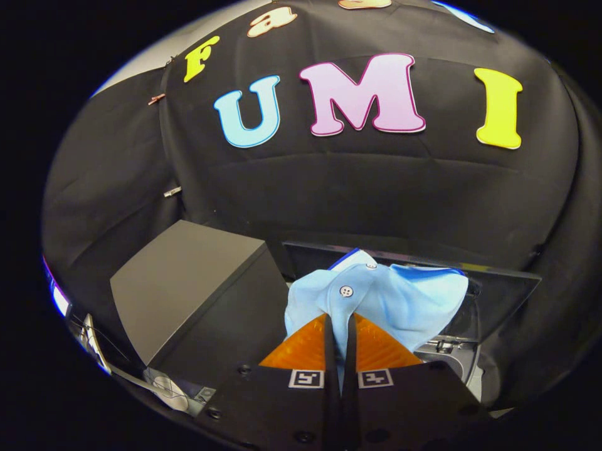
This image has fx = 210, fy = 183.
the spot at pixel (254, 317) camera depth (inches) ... 12.0
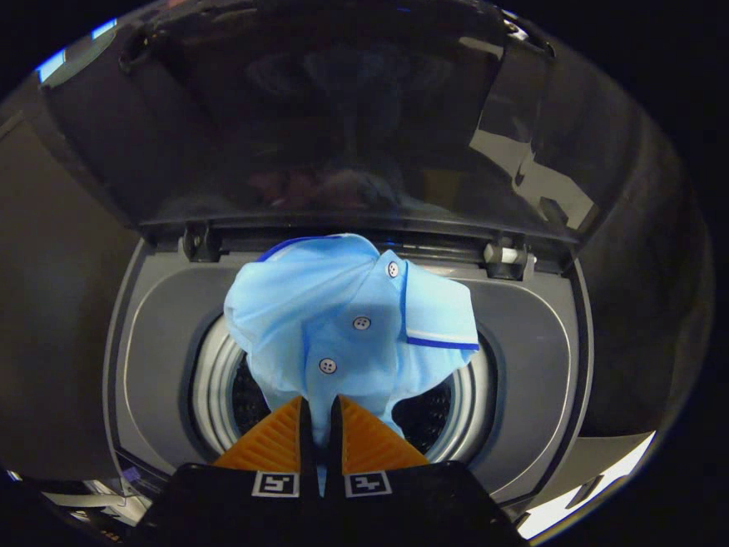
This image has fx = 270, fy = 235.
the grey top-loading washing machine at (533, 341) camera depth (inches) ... 8.1
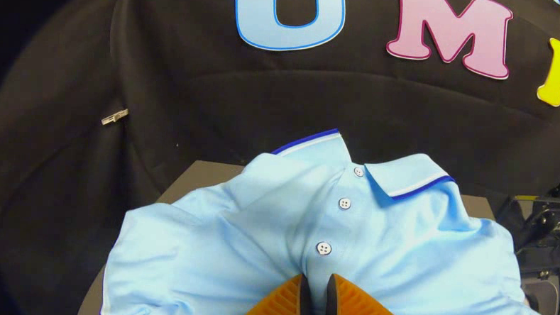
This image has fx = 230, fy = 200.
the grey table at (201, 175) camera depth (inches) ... 11.8
